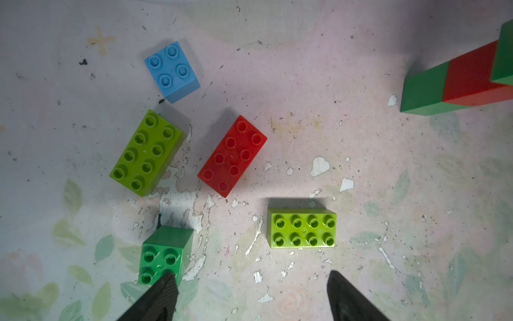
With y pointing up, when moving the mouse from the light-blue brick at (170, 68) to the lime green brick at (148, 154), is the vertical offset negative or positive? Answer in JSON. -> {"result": "negative"}
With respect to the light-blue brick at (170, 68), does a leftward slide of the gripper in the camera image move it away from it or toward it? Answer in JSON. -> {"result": "toward it"}
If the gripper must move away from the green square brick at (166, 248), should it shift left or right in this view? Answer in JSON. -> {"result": "right"}
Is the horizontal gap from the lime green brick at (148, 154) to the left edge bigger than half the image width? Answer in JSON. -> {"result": "no"}
